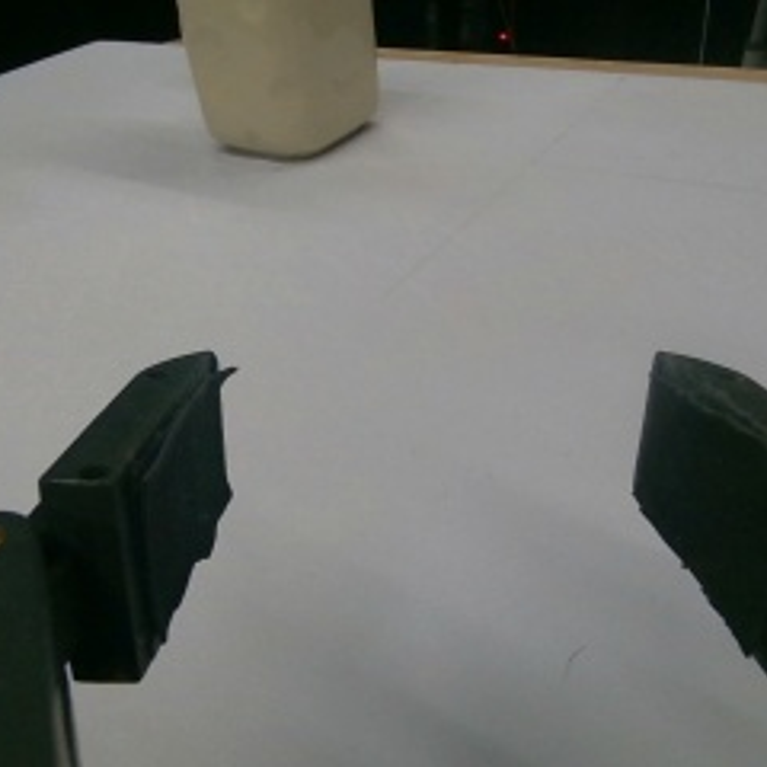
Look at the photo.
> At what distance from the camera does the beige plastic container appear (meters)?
0.330 metres.
